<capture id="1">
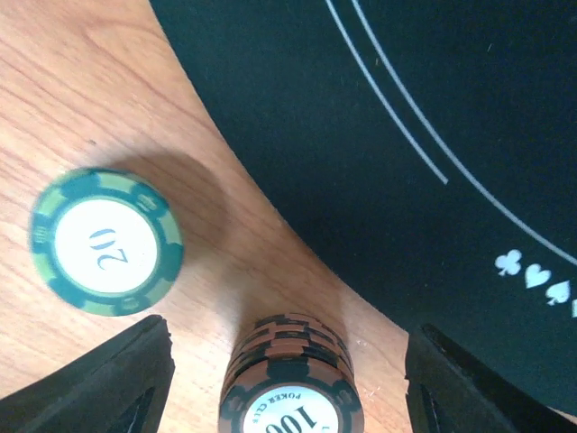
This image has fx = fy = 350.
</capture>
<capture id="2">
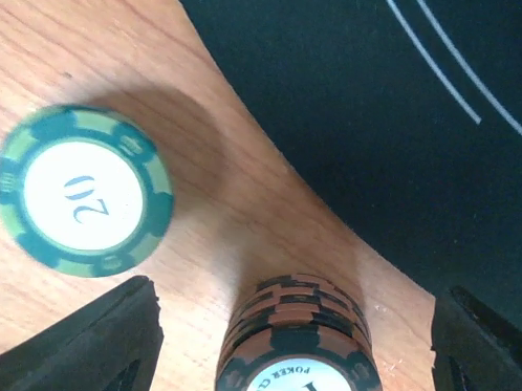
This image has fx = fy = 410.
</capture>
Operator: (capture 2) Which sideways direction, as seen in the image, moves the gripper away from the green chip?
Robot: right
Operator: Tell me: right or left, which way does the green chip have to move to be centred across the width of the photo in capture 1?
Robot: right
